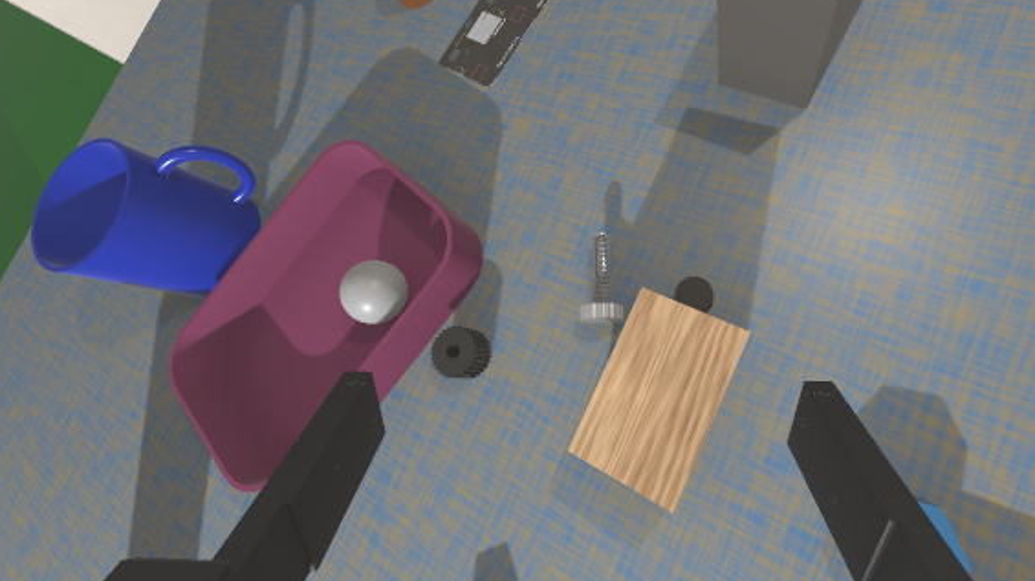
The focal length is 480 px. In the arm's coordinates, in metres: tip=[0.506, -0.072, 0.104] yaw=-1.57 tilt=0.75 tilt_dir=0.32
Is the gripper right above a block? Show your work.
Block: at (658, 396)
Going straight down, the gripper lands at: (654, 398)
Gap right in the image ≈ 0.002 m
Gap up in the image ≈ 0.001 m
Image right, in the arm's axes = (cos(yaw), sin(yaw)) = (cos(-1.57), sin(-1.57)) = (0.001, -1.000)
Image up, in the arm's axes = (-sin(yaw), cos(yaw)) = (1.000, 0.001)
Move = gap right × image right + gap up × image up = 0.002 × (0.001, -1.000) + 0.001 × (1.000, 0.001) = (0.001, -0.002) m
Target = tip + move = (0.506, -0.072) + (0.001, -0.002) = (0.507, -0.074) m
Length of the move = √(0.001² + (-0.002)²) = 0.002 m
Lined up (within 0.02 m)? 0.002 < 0.02, so yes
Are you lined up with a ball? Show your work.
Ball: at (374, 292)
Going straight down, the gripper lands at: (654, 398)
Gap right in the image ≈ -0.165 m
Gap up in the image ≈ 0.056 m
Image right, in the arm's axes = (cos(yaw), sin(yaw)) = (cos(-1.57), sin(-1.57)) = (0.001, -1.000)
Image up, in the arm's axes = (-sin(yaw), cos(yaw)) = (1.000, 0.001)
Move = gap right × image right + gap up × image up = -0.165 × (0.001, -1.000) + 0.056 × (1.000, 0.001) = (0.056, 0.165) m
Target = tip + move = (0.506, -0.072) + (0.056, 0.165) = (0.562, 0.093) m
Length of the move = √(0.056² + 0.165²) = 0.174 m
Lined up (within 0.02 m)? 0.174 ≥ 0.02, so no
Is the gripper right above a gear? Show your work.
Gear: at (469, 356)
Going straight down, the gripper lands at: (654, 398)
Gap right in the image ≈ -0.108 m
Gap up in the image ≈ 0.019 m
Image right, in the arm's axes = (cos(yaw), sin(yaw)) = (cos(-1.57), sin(-1.57)) = (0.001, -1.000)
Image up, in the arm's axes = (-sin(yaw), cos(yaw)) = (1.000, 0.001)
Move = gap right × image right + gap up × image up = -0.108 × (0.001, -1.000) + 0.019 × (1.000, 0.001) = (0.019, 0.108) m
Target = tip + move = (0.506, -0.072) + (0.019, 0.108) = (0.525, 0.036) m
Length of the move = √(0.019² + 0.108²) = 0.110 m
Lined up (within 0.02 m)? 0.110 ≥ 0.02, so no
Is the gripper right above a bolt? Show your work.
Bolt: at (601, 286)
Going straight down, the gripper lands at: (654, 398)
Gap right in the image ≈ -0.032 m
Gap up in the image ≈ 0.058 m
Image right, in the arm's axes = (cos(yaw), sin(yaw)) = (cos(-1.57), sin(-1.57)) = (0.001, -1.000)
Image up, in the arm's axes = (-sin(yaw), cos(yaw)) = (1.000, 0.001)
Move = gap right × image right + gap up × image up = -0.032 × (0.001, -1.000) + 0.058 × (1.000, 0.001) = (0.058, 0.032) m
Target = tip + move = (0.506, -0.072) + (0.058, 0.032) = (0.564, -0.040) m
Length of the move = √(0.058² + 0.032²) = 0.066 m
Lined up (within 0.02 m)? 0.066 ≥ 0.02, so no
